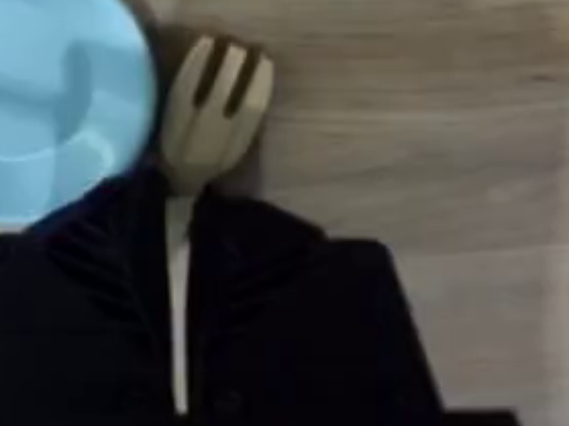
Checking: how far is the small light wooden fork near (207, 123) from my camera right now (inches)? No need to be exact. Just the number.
8
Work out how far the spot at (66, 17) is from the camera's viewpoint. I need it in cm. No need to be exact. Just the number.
17
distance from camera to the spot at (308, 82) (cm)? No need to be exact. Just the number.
20
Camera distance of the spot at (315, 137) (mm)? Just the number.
207
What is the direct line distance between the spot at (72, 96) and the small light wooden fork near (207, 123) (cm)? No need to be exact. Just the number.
4
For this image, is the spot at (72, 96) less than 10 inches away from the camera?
Yes
